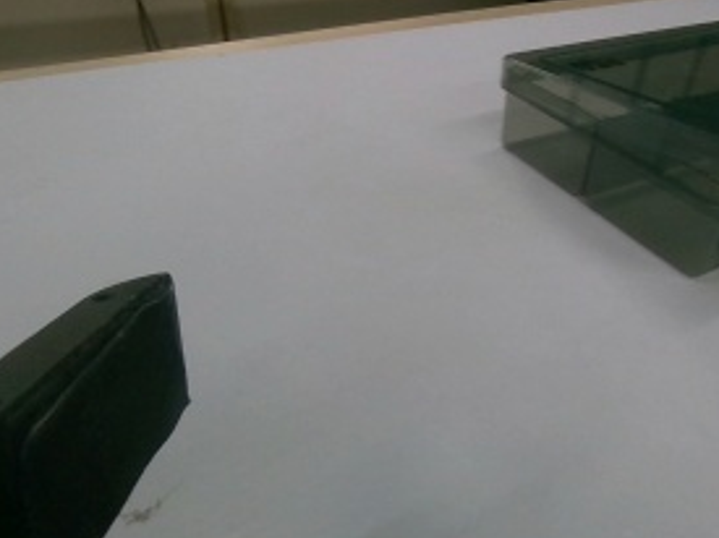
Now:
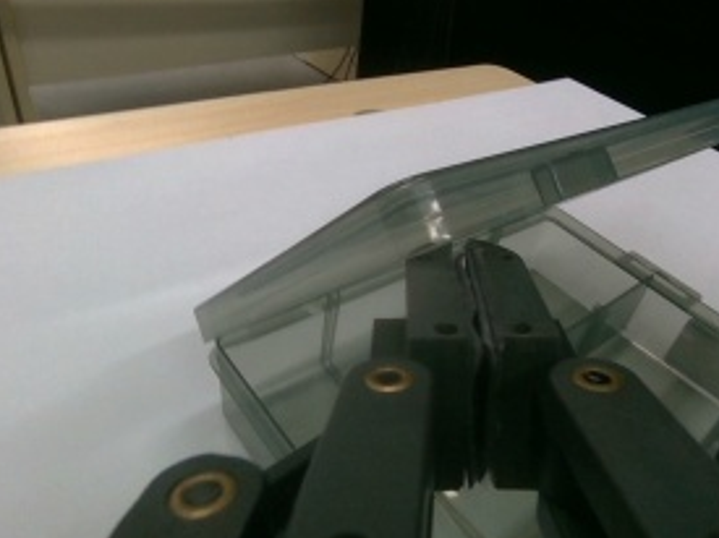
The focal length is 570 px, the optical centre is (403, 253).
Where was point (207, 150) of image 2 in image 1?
[445, 30]
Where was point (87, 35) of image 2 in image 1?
[290, 29]
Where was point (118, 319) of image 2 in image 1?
[413, 105]
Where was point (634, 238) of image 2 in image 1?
out of view
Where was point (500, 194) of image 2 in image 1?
moved
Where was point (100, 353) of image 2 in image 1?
[406, 119]
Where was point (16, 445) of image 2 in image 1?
[370, 151]
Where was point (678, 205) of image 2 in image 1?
out of view
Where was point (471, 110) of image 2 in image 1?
[662, 6]
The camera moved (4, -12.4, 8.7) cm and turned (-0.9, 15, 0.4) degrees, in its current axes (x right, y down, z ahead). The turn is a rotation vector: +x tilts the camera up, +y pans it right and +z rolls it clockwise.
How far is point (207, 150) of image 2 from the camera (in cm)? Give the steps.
Match in image 1: (445, 30)
Lens distortion: small
Corrected for the turn = (445, 30) rotated by (0.9, -15, -0.4) degrees = (293, 16)
Disparity in y = 16 - 150 = -134 px
Pixels from centre = 16 - 253 = -237 px
Depth = (focal length × move down - pixels from centre × move ahead) / disparity = (570 × (-12.4) - (-237) × 8.7) / (-134) = (-7068 - (-2061.9)) / (-134) = -5006.1 / (-134) = 37.4 cm
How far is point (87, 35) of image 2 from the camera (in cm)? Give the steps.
Match in image 1: (290, 29)
Lens distortion: small
Corrected for the turn = (290, 29) rotated by (0.9, -15, -0.4) degrees = (119, -2)
Disparity in y = -2 - 35 = -37 px
Pixels from centre = -2 - 253 = -255 px
Depth = (focal length × move down - pixels from centre × move ahead) / disparity = (570 × (-12.4) - (-255) × 8.7) / (-37) = (-7068 - (-2218.5)) / (-37) = -4849.5 / (-37) = 131.1 cm
